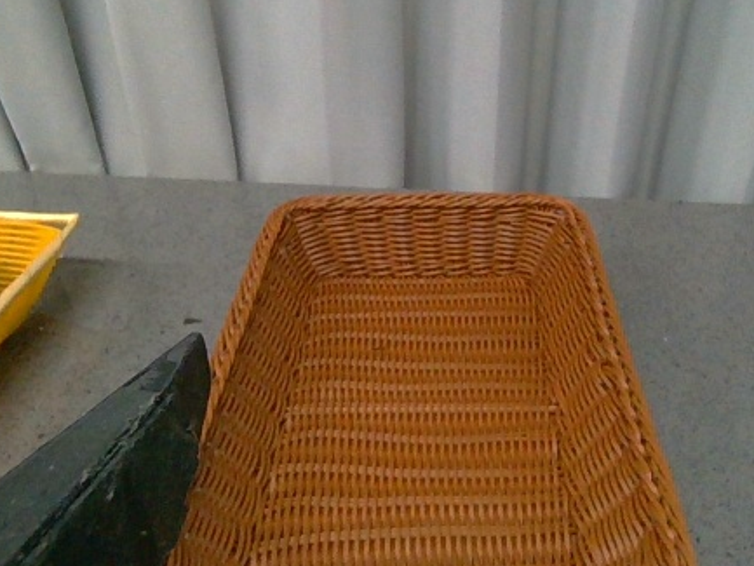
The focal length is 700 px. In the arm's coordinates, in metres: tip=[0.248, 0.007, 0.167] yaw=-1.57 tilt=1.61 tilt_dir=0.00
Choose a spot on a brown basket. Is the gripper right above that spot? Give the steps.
Brown basket: at (241, 469)
Where the gripper would land: below the picture
Offset right in the picture ~ -0.114 m
Offset up in the picture ~ 0.183 m
Picture right, in the arm's axes = (cos(yaw), sin(yaw)) = (cos(-1.57), sin(-1.57)) = (0.001, -1.000)
Picture up, in the arm's axes = (-sin(yaw), cos(yaw)) = (1.000, 0.001)
Move = offset right * picture right + offset up * picture up = -0.114 * (0.001, -1.000) + 0.183 * (1.000, 0.001) = (0.183, 0.114) m
Target = tip + move = (0.248, 0.007) + (0.183, 0.114) = (0.431, 0.121) m
Length of the move = sqrt(0.183**2 + 0.114**2) = 0.216 m
Lined up (within 0.02 m)? 0.216 >= 0.02, so no
